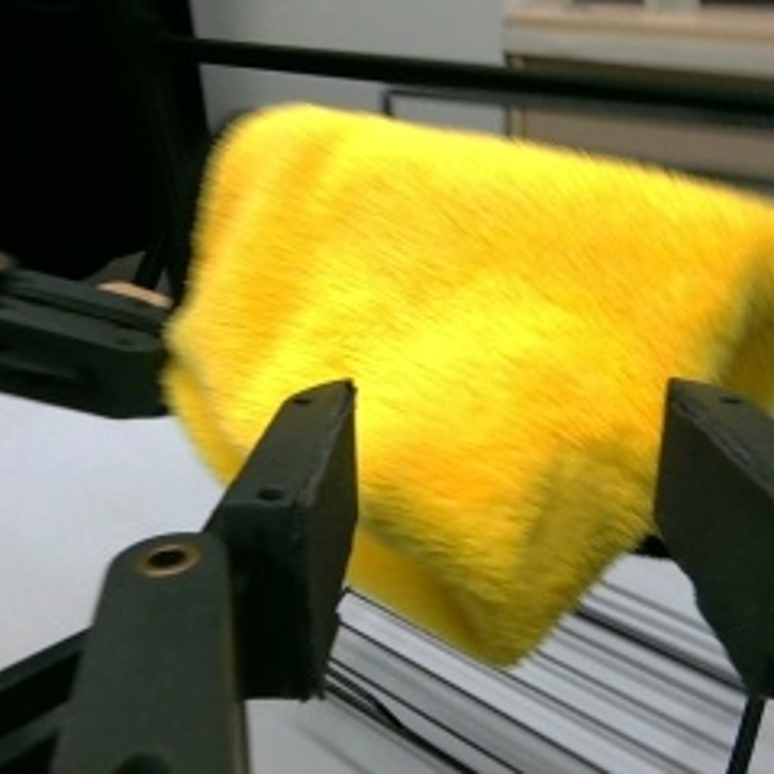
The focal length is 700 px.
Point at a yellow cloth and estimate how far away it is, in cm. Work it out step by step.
Position in the image: (498, 275)
Edges: (406, 618), (535, 145)
Size in pixels = √((535 - 406)² + (618 - 145)²) = 490 px
Actual size ≈ 11.3 cm
Distance from the camera = focal length · actual size / size in pixels = 700 · 11.3 / 490 = 16.1 cm
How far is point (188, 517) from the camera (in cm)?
45.3
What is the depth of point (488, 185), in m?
0.159
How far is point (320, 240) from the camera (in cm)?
17.1
